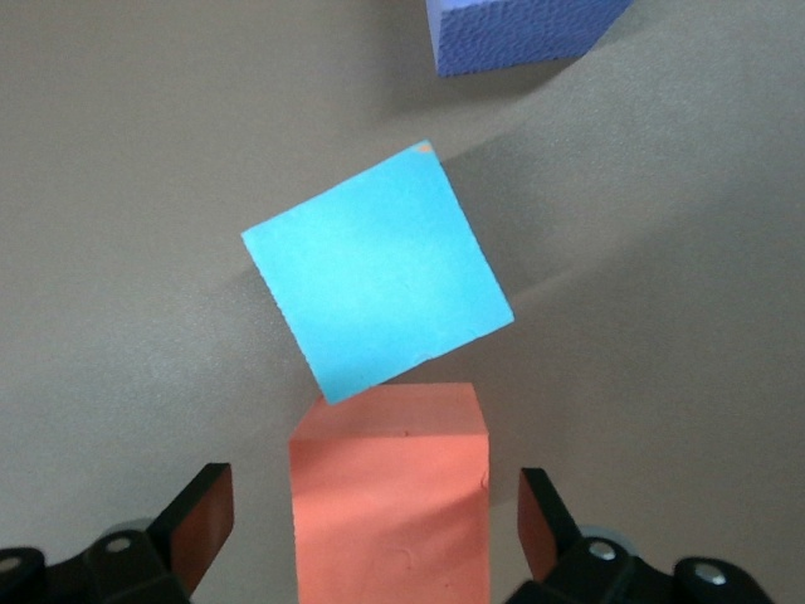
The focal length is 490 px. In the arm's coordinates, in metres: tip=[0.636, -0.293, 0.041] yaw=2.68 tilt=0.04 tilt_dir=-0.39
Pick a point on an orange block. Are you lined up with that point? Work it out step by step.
Orange block: at (390, 464)
Where the gripper would land: (375, 491)
Gap right in the image ~ 0.007 m
Gap up in the image ~ 0.018 m
Image right, in the arm's axes = (cos(yaw), sin(yaw)) = (cos(2.68), sin(2.68)) = (-0.895, 0.445)
Image up, in the arm's axes = (-sin(yaw), cos(yaw)) = (-0.445, -0.895)
Move = gap right * image right + gap up * image up = 0.007 * (-0.895, 0.445) + 0.018 * (-0.445, -0.895) = (-0.014, -0.013) m
Target = tip + move = (0.636, -0.293) + (-0.014, -0.013) = (0.622, -0.306) m
Distance to move = sqrt((-0.014)**2 + (-0.013)**2) = 0.019 m
Lined up (within 0.02 m)? 0.019 < 0.02, so yes
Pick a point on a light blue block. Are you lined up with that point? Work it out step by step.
Light blue block: at (375, 271)
Where the gripper would land: (375, 491)
Gap right in the image ~ 0.003 m
Gap up in the image ~ 0.074 m
Image right, in the arm's axes = (cos(yaw), sin(yaw)) = (cos(2.68), sin(2.68)) = (-0.895, 0.445)
Image up, in the arm's axes = (-sin(yaw), cos(yaw)) = (-0.445, -0.895)
Move = gap right * image right + gap up * image up = 0.003 * (-0.895, 0.445) + 0.074 * (-0.445, -0.895) = (-0.036, -0.065) m
Target = tip + move = (0.636, -0.293) + (-0.036, -0.065) = (0.600, -0.358) m
Distance to move = sqrt((-0.036)**2 + (-0.065)**2) = 0.074 m
Lined up (within 0.02 m)? 0.074 >= 0.02, so no
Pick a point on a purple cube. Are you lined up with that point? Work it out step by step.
Purple cube: at (476, 34)
Where the gripper would land: (375, 491)
Gap right in the image ~ 0.034 m
Gap up in the image ~ 0.149 m
Image right, in the arm's axes = (cos(yaw), sin(yaw)) = (cos(2.68), sin(2.68)) = (-0.895, 0.445)
Image up, in the arm's axes = (-sin(yaw), cos(yaw)) = (-0.445, -0.895)
Move = gap right * image right + gap up * image up = 0.034 * (-0.895, 0.445) + 0.149 * (-0.445, -0.895) = (-0.097, -0.118) m
Target = tip + move = (0.636, -0.293) + (-0.097, -0.118) = (0.539, -0.411) m
Distance to move = sqrt((-0.097)**2 + (-0.118)**2) = 0.153 m
Lined up (within 0.02 m)? 0.153 >= 0.02, so no
